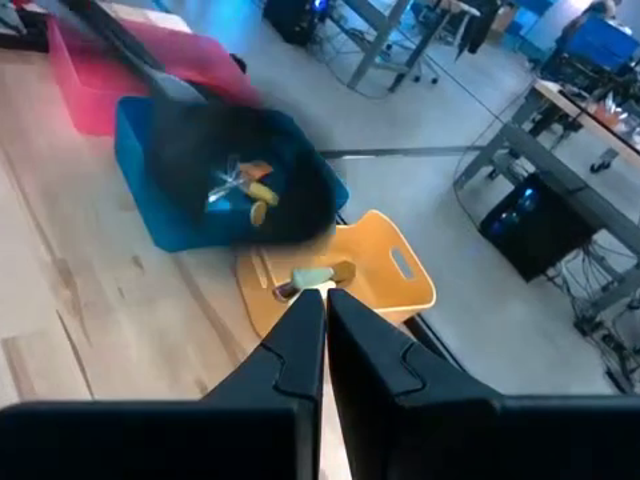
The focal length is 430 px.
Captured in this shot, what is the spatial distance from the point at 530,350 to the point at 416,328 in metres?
1.95

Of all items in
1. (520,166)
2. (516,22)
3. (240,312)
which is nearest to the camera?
(240,312)

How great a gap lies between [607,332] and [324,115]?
7.024 feet

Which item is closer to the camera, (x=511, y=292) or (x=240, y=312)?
(x=240, y=312)

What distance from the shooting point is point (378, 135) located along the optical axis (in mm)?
3011

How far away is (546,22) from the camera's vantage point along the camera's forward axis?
531.5 cm

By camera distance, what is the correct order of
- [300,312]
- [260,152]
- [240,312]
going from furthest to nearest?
[260,152], [240,312], [300,312]

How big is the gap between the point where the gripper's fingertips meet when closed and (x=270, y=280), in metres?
0.28

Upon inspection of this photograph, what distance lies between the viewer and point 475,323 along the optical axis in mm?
2144

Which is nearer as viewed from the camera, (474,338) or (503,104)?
(474,338)

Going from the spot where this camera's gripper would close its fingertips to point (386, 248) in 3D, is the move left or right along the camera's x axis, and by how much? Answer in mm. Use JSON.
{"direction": "right", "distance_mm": 77}

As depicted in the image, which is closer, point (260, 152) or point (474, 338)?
point (260, 152)

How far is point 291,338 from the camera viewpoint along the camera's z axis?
0.08 metres

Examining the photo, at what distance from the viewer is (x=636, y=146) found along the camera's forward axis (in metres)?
2.39

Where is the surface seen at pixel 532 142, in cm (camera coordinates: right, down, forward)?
(128.8, -59.7, 271.8)

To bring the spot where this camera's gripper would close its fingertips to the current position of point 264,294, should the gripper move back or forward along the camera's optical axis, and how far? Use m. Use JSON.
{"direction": "forward", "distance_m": 0.296}

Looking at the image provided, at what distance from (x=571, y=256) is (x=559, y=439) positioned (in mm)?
3108

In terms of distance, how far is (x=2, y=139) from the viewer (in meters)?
0.43

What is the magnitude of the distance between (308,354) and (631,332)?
3.33m

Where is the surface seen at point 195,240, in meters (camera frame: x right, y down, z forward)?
(-0.132, 0.001, 0.450)

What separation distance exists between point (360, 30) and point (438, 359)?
12.541 ft

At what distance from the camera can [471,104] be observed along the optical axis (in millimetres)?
4574

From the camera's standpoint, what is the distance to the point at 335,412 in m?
0.42

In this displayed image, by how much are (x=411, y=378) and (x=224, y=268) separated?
422 millimetres

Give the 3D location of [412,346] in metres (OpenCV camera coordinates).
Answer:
(0.015, 0.018, 0.075)

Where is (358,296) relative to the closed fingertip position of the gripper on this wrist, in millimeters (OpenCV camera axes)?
(42, 52, 430)

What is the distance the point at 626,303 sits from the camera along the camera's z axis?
2836 mm
